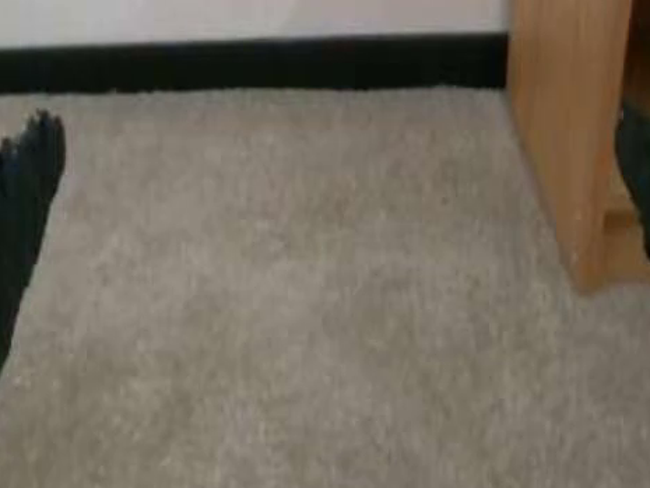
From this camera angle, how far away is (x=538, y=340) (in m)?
0.547

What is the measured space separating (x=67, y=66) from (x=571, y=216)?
2.049ft

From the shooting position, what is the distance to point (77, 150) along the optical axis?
77.2cm

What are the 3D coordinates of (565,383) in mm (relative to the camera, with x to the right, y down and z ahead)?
(175, 75, 518)

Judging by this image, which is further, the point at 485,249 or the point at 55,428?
the point at 485,249

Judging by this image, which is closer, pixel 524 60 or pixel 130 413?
pixel 130 413

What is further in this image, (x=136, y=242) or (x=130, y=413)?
(x=136, y=242)

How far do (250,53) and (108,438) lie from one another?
1.500 ft

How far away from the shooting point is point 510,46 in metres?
0.794

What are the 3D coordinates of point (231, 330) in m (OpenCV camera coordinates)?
(-0.076, 0.052, 0.562)

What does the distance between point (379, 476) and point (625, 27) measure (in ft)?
0.951

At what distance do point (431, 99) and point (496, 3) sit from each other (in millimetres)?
116

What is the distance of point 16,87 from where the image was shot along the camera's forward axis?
2.863 ft

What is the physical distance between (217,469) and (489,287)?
0.260 meters

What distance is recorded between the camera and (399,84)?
853 millimetres

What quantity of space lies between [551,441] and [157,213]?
0.396 metres

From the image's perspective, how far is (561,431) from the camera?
1.601 ft

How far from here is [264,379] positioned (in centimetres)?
52.5

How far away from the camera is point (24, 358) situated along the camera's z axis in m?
0.546

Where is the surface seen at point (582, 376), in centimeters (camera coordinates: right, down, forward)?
(18.8, 7.2, 52.2)

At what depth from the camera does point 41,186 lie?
0.113 meters

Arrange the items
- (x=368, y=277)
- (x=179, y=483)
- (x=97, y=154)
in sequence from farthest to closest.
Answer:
(x=97, y=154), (x=368, y=277), (x=179, y=483)

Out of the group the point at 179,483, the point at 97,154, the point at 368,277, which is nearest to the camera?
the point at 179,483
